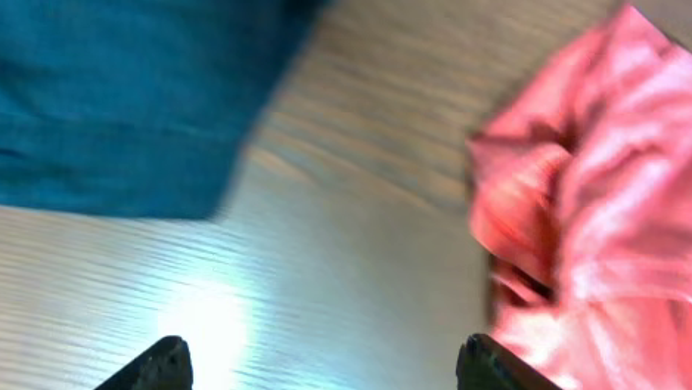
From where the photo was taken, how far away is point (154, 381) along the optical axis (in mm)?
74

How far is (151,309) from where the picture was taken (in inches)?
10.71

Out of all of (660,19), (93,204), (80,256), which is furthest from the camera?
(660,19)

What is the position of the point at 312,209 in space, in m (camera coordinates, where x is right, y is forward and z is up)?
(-0.020, 0.277, -0.008)

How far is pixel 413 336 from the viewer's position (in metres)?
0.297

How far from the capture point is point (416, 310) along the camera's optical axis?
295 mm

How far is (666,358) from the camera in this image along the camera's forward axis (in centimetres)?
25.2

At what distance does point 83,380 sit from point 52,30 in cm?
20.0

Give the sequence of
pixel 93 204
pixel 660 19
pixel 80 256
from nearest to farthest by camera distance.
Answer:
pixel 93 204 < pixel 80 256 < pixel 660 19

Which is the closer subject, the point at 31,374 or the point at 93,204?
the point at 93,204

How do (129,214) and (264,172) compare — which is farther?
(264,172)

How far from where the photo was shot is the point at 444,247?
0.292 metres

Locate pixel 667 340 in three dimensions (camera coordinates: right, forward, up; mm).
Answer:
(166, 253, -75)

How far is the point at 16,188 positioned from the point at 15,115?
0.096 feet

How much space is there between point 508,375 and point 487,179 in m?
0.214

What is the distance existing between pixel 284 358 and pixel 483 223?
143mm

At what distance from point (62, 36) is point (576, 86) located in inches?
10.42

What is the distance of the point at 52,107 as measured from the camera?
0.601ft

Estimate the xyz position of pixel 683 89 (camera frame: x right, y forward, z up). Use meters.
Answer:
(0.192, 0.277, 0.060)

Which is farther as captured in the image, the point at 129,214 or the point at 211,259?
the point at 211,259

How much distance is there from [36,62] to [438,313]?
0.246 metres

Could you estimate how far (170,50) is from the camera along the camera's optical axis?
184 millimetres

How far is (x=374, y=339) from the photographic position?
0.294 meters
